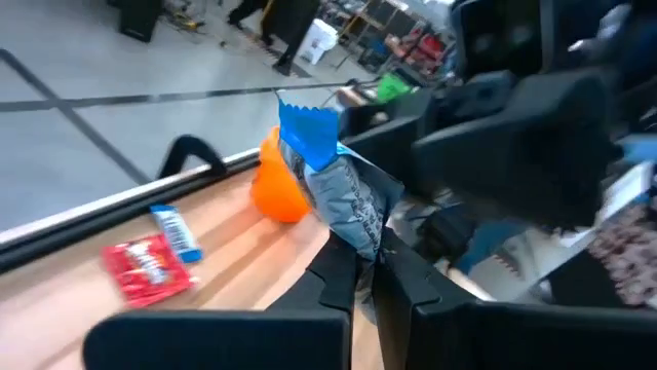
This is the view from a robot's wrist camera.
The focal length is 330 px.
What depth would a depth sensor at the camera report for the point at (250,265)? ~1.5 ft
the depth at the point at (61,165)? ~4.8 ft
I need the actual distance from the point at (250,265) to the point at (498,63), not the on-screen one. ~1.3 ft
